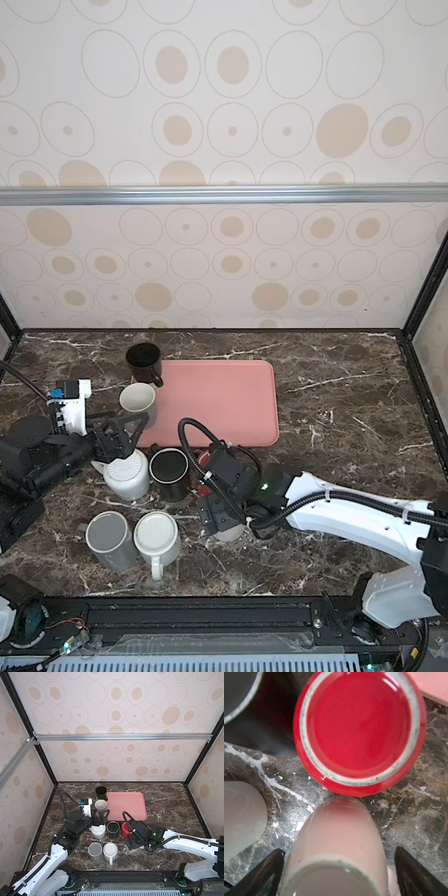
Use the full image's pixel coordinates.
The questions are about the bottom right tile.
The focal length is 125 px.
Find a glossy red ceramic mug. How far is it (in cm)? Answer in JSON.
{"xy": [359, 730], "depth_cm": 7.6}
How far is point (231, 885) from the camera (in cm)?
17.8
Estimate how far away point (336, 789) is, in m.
0.078
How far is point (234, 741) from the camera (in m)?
0.088
